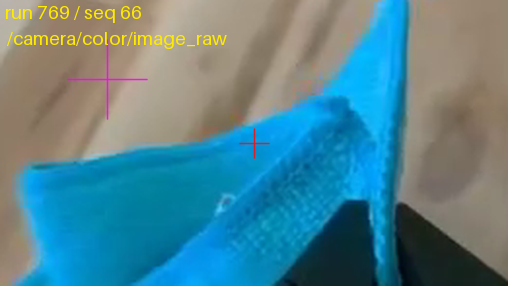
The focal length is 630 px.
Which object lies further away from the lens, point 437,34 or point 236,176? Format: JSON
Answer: {"estimate": "point 437,34"}
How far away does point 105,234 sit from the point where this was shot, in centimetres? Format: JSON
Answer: {"estimate_cm": 17.8}
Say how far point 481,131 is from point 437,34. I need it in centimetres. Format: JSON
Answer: {"estimate_cm": 3.6}
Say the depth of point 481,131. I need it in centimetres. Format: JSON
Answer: {"estimate_cm": 18.7}
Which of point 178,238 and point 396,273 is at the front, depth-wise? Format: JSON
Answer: {"estimate": "point 396,273"}
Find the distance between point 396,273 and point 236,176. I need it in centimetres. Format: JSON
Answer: {"estimate_cm": 8.9}
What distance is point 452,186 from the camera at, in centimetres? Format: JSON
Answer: {"estimate_cm": 18.3}
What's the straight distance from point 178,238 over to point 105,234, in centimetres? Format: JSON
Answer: {"estimate_cm": 1.9}
